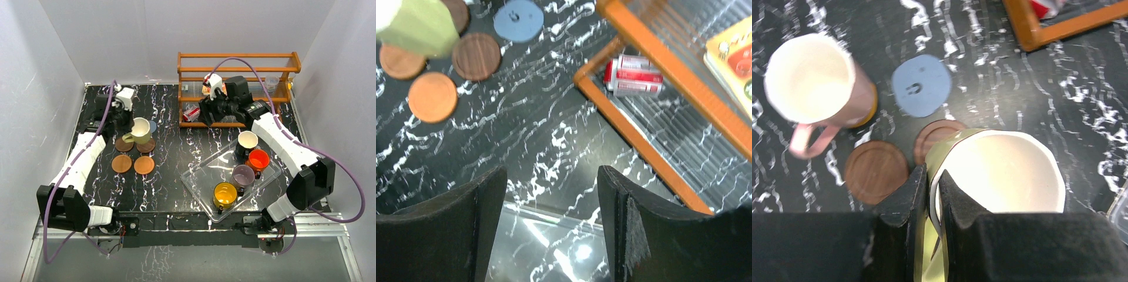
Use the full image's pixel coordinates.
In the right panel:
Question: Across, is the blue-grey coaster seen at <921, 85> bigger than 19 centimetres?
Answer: no

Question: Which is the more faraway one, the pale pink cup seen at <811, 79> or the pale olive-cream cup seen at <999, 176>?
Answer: pale pink cup

